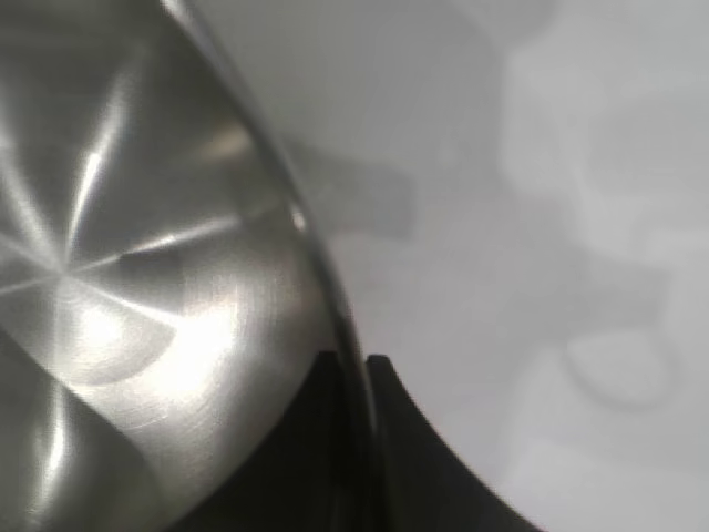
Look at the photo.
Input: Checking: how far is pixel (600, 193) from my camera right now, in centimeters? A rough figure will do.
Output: 16 cm.
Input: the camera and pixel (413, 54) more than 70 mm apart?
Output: Yes.
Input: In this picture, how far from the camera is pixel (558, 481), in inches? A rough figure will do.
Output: It's about 7 in away.
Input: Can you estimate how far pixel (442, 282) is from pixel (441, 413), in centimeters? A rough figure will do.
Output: About 4 cm.
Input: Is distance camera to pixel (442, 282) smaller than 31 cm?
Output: Yes.
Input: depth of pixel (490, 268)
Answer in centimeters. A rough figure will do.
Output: 16 cm or so.
